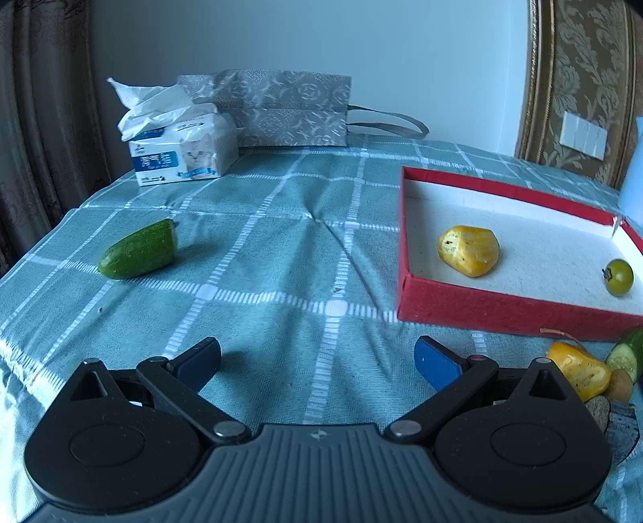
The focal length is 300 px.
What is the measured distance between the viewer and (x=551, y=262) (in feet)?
0.71

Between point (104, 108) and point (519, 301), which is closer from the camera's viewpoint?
point (519, 301)

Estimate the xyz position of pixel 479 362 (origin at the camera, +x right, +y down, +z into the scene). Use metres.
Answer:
(0.055, 0.032, 0.088)

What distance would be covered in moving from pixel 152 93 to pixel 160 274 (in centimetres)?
25.9

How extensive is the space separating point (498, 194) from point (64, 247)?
1.586 ft

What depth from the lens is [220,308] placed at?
0.600 ft

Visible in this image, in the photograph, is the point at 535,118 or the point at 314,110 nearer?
the point at 314,110

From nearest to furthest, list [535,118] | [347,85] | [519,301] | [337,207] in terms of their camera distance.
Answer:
[519,301]
[337,207]
[347,85]
[535,118]

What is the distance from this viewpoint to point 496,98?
55.2cm

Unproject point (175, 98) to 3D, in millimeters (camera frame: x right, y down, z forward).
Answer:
(-184, -217, 309)

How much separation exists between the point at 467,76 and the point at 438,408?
0.75 metres

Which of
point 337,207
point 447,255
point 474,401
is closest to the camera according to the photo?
point 474,401

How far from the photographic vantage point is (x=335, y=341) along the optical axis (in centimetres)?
16.3

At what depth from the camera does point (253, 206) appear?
28.9cm

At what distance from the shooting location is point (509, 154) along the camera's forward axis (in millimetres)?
592

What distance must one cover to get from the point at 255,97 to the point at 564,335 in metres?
0.49

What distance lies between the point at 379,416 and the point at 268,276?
120mm

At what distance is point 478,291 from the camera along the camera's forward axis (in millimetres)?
144

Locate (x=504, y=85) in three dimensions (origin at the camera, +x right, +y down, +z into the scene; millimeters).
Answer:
(452, -444, 526)

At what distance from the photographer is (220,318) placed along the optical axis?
176 millimetres

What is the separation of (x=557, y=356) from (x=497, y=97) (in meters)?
0.71

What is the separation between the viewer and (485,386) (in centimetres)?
7.7

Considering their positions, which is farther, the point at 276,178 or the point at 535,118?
the point at 535,118
